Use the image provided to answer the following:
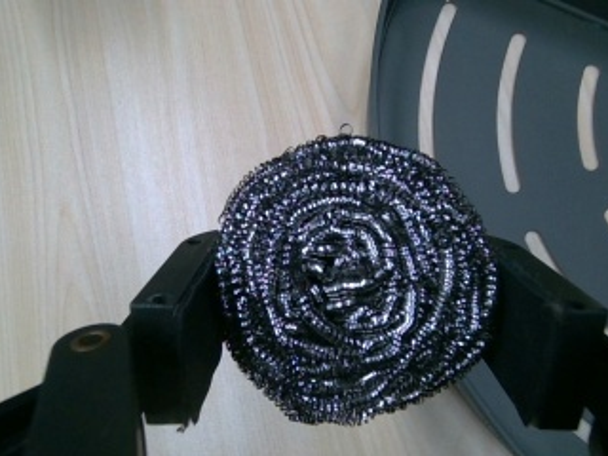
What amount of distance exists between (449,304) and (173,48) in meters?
0.222

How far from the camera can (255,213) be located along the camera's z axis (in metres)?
0.080

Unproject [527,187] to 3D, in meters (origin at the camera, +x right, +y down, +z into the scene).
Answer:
(0.111, -0.020, 0.204)

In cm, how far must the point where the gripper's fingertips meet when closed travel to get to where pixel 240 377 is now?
12.1

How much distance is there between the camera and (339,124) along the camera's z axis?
220mm

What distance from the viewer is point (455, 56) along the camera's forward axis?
0.713 ft

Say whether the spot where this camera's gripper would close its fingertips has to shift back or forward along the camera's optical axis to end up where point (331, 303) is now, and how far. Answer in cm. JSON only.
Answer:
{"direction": "back", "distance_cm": 3.6}

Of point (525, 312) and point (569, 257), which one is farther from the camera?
point (569, 257)

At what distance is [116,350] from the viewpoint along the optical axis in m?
0.063

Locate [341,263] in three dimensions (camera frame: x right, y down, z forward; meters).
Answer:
(0.007, 0.007, 0.076)

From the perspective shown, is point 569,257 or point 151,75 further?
point 151,75

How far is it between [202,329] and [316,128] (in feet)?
0.534

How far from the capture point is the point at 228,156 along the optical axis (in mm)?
223

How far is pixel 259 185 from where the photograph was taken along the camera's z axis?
0.081m

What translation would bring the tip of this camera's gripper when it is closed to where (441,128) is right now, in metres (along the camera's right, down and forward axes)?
(0.062, -0.060, 0.100)

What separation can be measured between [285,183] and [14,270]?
0.699 feet

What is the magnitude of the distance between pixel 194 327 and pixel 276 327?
0.015 m

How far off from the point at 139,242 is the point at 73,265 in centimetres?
3.9

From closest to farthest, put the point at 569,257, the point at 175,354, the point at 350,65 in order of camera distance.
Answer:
the point at 175,354
the point at 569,257
the point at 350,65

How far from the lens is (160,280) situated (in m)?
0.076

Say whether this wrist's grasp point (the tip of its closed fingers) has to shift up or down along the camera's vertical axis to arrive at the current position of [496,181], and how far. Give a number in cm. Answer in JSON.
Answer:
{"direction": "up", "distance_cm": 3.2}

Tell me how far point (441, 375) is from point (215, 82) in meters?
0.202

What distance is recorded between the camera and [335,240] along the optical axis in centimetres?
7.7

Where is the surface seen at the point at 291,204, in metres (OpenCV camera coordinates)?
(-0.002, -0.005, 0.079)

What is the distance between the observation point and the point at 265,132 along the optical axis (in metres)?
0.223

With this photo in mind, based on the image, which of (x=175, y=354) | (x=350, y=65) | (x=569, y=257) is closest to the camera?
(x=175, y=354)

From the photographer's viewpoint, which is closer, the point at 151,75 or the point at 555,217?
the point at 555,217
